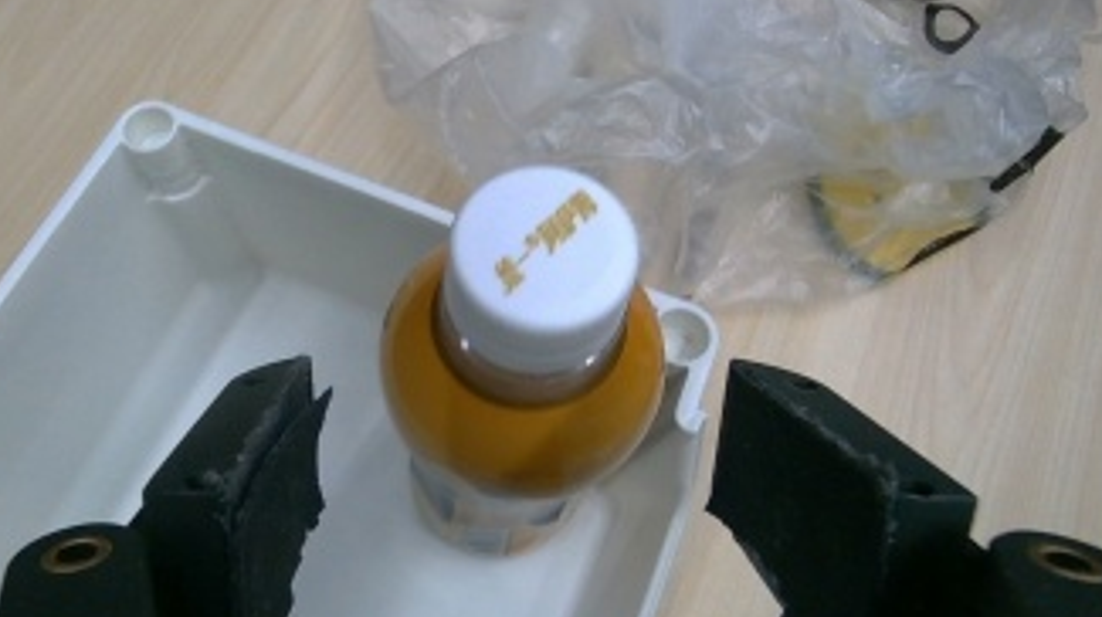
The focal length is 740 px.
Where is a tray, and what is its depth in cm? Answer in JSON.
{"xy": [218, 259], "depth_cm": 28.4}
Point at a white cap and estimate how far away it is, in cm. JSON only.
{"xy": [540, 272], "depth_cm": 11.1}
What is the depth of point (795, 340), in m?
0.286
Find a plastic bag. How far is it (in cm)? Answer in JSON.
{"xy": [812, 103], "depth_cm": 26.3}
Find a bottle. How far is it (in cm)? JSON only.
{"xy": [520, 347], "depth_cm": 11.5}
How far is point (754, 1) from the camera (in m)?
0.280
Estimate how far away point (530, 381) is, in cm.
12.5
